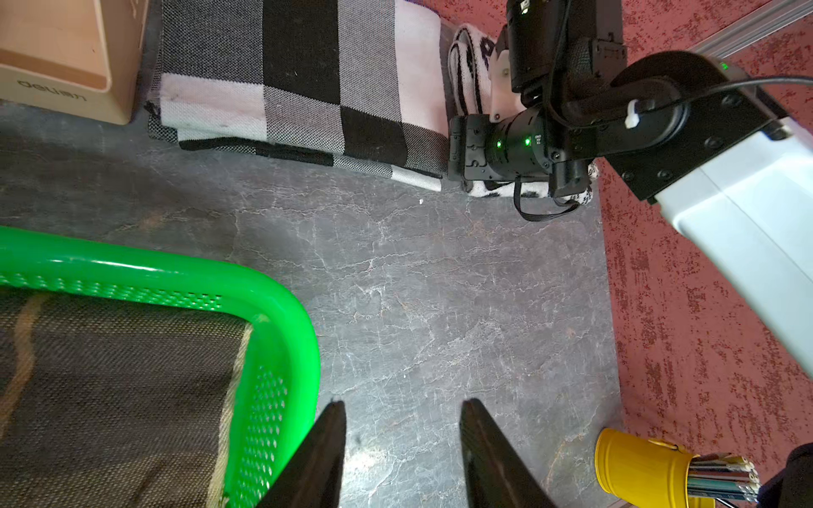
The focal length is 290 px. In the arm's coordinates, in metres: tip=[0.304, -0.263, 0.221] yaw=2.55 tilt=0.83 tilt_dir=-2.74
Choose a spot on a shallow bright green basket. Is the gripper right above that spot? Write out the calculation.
Shallow bright green basket: pixel (266, 422)
Spot straight below the gripper: (319, 364)
Gap right in the image ≈ -0.024 m
Gap up in the image ≈ -0.039 m
Image right, in the arm's axes = (cos(yaw), sin(yaw)) = (cos(2.55), sin(2.55)) = (-0.830, 0.558)
Image up, in the arm's axes = (-sin(yaw), cos(yaw)) = (-0.558, -0.830)
Move = gap right × image right + gap up × image up = -0.024 × (-0.830, 0.558) + (-0.039) × (-0.558, -0.830) = (0.042, 0.019) m
New position = tip + move = (0.304, -0.263) + (0.042, 0.019) = (0.346, -0.244) m
Distance to move = √(0.042² + 0.019²) = 0.046 m
Lined up (within 0.02 m)? 0.046 ≥ 0.02, so no
